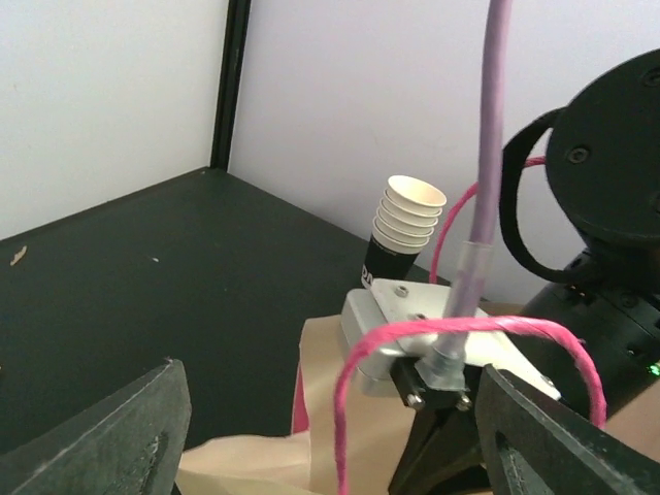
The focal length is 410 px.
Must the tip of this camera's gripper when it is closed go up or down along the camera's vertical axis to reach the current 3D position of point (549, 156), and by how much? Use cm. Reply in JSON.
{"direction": "up", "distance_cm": 6.2}

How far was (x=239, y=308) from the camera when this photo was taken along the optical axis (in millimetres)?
547

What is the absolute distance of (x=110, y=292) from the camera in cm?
51.0

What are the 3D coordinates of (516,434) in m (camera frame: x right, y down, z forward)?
(0.035, 0.034, 0.075)

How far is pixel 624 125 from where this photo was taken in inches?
4.42

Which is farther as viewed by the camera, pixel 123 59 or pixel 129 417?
pixel 123 59

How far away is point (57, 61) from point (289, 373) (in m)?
0.495

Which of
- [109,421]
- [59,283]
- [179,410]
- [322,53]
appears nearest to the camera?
[109,421]

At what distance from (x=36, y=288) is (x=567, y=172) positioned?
22.27 inches

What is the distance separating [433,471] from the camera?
18.8cm

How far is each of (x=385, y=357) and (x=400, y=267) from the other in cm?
48.7

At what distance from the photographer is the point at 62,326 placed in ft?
1.478

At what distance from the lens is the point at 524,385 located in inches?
3.18

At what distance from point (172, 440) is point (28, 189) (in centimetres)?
62.4

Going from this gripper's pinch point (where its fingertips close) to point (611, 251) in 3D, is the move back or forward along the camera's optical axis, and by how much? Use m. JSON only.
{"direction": "forward", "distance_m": 0.038}

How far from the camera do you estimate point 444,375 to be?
0.144 meters

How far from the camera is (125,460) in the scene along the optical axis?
0.223 ft

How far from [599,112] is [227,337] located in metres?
0.460

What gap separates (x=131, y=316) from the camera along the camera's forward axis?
1.602 ft

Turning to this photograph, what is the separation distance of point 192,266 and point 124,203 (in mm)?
197

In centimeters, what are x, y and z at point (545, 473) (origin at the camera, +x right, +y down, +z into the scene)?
(3.5, 3.7, 6.6)

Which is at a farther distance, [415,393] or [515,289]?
[515,289]

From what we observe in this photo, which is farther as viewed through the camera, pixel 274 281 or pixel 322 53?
pixel 322 53

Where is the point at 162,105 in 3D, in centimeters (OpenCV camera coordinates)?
(-29.6, -25.4, 70.7)

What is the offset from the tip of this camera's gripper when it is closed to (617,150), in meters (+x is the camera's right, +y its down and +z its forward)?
(0.079, -0.061, 0.016)

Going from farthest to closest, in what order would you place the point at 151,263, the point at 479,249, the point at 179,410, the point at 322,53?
the point at 322,53, the point at 151,263, the point at 479,249, the point at 179,410

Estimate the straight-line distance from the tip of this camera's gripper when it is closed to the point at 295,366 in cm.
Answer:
41.4
